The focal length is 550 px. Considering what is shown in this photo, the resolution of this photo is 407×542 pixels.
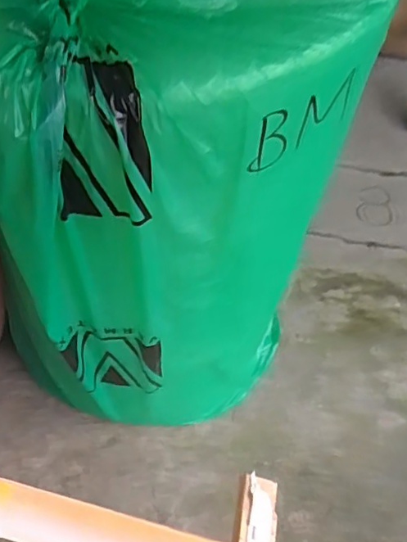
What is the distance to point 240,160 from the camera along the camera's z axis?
712mm

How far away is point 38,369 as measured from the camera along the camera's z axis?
1319 millimetres

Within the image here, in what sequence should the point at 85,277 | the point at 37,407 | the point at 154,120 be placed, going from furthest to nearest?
1. the point at 37,407
2. the point at 85,277
3. the point at 154,120

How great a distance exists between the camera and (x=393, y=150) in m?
2.045

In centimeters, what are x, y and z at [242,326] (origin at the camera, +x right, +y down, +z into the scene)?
(7.1, 11.4, 110.4)

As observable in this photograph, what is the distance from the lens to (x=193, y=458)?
133.7cm

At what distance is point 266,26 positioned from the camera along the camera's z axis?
26.70 inches

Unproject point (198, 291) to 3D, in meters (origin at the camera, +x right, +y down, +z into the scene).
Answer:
(-0.012, 0.039, 0.907)

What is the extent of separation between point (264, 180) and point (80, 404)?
815 mm

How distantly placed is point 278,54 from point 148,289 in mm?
378

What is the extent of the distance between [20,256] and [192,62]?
1.273 feet

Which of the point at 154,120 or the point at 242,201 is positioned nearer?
the point at 154,120

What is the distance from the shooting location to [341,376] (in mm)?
1541

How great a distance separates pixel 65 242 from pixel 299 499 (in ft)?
2.935

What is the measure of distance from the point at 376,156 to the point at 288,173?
129.2 cm

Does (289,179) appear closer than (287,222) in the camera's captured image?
Yes

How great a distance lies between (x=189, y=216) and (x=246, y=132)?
13.3 cm

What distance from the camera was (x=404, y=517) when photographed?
1.330 m

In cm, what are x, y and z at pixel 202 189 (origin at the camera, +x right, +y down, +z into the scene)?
(-0.7, -9.7, 73.5)

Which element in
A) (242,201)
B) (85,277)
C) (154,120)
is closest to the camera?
(154,120)

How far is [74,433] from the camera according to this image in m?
1.317

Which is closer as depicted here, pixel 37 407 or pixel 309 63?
pixel 309 63

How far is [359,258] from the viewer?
1793mm
